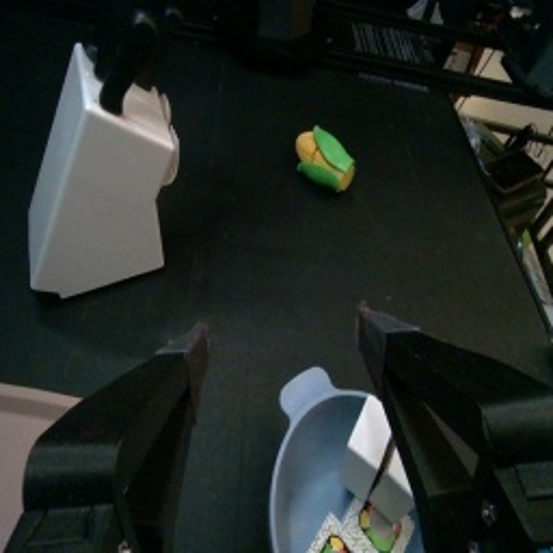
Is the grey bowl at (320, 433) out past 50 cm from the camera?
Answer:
No
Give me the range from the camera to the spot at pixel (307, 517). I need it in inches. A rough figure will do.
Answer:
10 in
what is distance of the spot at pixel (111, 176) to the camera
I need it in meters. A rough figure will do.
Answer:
0.28 m
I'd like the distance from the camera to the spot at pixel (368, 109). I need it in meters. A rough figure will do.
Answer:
0.57 m
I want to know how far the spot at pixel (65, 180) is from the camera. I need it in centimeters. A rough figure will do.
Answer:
27 cm
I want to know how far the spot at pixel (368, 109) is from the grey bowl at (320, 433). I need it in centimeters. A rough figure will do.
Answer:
45 cm
